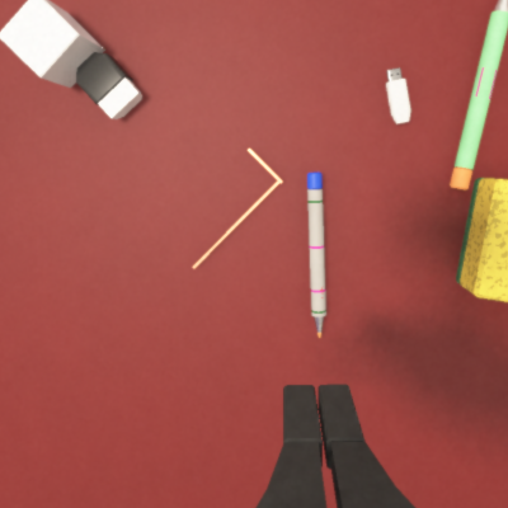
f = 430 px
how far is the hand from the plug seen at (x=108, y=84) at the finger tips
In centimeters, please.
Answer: around 20.4cm
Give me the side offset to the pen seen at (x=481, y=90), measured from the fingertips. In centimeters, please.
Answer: right: 10.4cm
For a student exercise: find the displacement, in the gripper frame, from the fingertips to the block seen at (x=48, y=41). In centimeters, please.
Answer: left: 13.5cm, up: 13.9cm, forward: 10.7cm
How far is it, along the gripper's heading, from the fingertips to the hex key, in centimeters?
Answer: around 13.1cm
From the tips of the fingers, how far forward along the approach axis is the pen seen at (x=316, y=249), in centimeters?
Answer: around 12.3cm
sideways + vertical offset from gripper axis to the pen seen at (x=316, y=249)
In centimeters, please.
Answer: right: 1.0cm, up: 2.2cm
